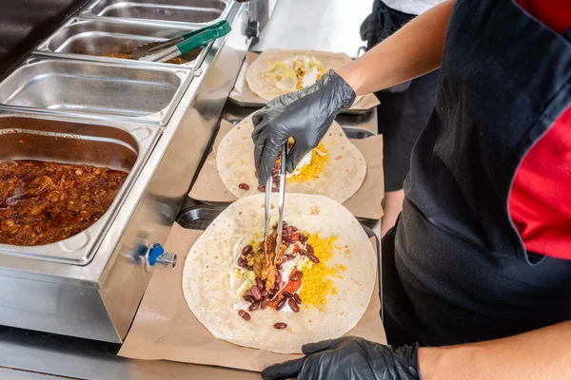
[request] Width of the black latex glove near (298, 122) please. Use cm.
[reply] 9.0
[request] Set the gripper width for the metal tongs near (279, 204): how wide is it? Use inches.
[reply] 1.0
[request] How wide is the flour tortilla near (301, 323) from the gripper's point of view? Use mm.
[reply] 278
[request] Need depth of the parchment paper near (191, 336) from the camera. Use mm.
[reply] 796
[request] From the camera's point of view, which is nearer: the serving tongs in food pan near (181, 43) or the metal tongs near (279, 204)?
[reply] metal tongs
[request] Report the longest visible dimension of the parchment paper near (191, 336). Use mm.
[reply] 331
